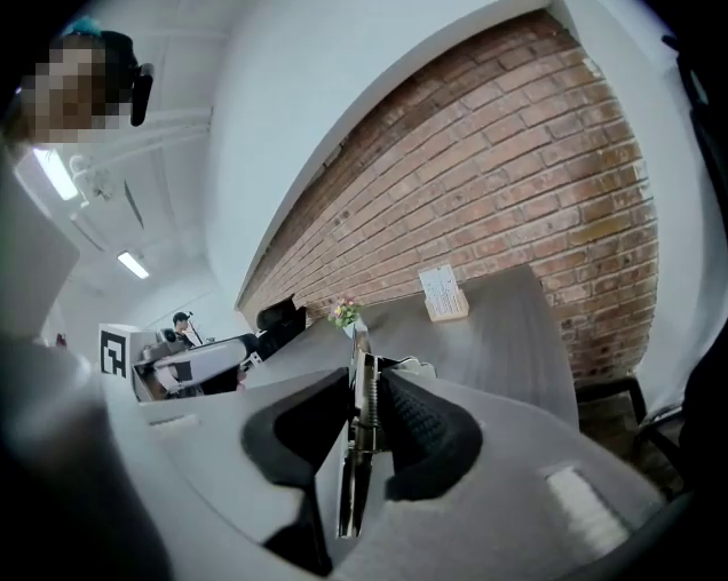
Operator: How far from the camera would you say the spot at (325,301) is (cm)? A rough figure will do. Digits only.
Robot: 114
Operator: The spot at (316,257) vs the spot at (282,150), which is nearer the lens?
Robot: spot at (282,150)
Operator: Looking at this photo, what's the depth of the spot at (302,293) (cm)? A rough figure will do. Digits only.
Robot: 129
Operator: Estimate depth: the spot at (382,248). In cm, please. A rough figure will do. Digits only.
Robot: 69
